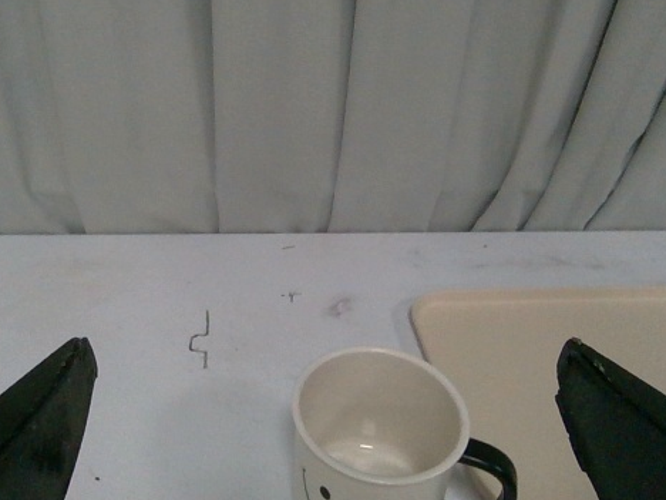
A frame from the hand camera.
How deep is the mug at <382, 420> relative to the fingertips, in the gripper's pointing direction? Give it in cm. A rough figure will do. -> 18 centimetres
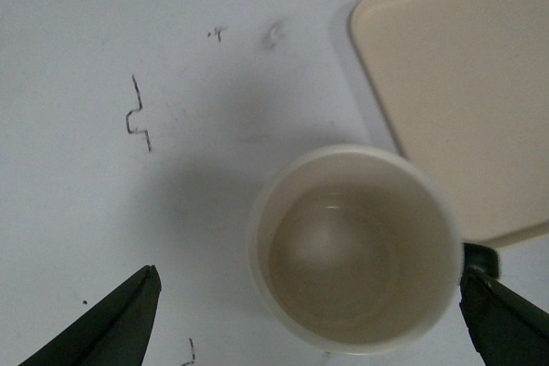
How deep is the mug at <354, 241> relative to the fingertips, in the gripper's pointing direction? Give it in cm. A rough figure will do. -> 12 centimetres
